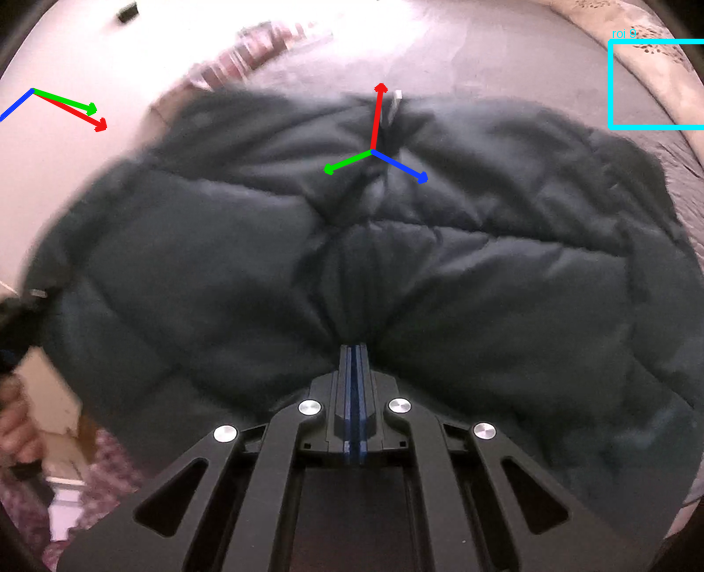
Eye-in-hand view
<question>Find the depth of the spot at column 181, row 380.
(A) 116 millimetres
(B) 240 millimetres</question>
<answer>(A)</answer>
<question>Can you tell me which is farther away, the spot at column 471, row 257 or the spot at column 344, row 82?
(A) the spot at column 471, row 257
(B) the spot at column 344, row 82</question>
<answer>(B)</answer>
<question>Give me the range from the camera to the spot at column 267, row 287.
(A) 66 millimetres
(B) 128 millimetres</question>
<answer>(B)</answer>
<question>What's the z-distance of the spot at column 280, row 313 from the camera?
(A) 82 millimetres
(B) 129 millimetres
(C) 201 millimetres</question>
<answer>(B)</answer>
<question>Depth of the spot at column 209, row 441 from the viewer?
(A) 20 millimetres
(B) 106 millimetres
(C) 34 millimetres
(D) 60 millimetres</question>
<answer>(D)</answer>
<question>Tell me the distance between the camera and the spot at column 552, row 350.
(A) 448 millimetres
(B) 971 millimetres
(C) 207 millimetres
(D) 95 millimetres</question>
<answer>(D)</answer>
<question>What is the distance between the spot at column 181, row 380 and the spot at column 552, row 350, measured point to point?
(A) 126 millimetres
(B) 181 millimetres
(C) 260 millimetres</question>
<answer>(B)</answer>
